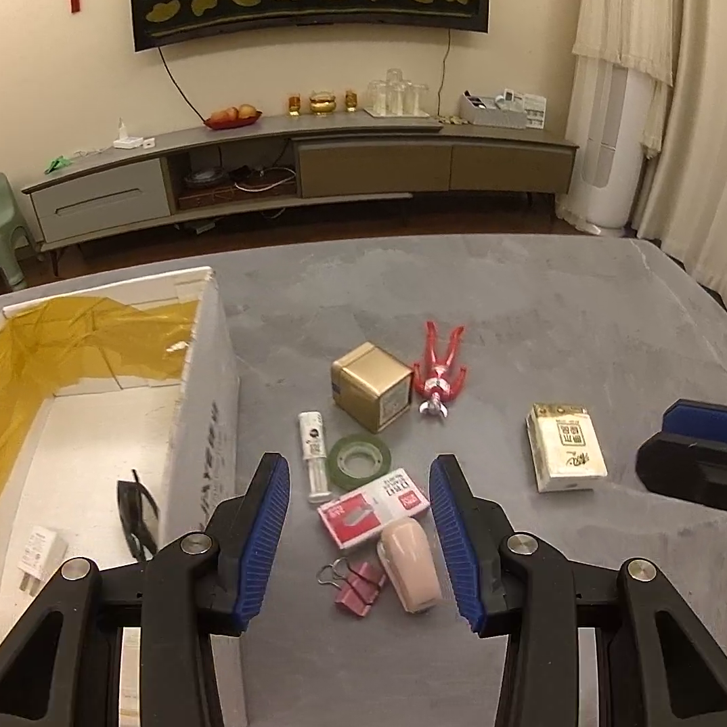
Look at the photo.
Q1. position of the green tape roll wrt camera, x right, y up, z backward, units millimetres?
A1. (-1, -80, -319)

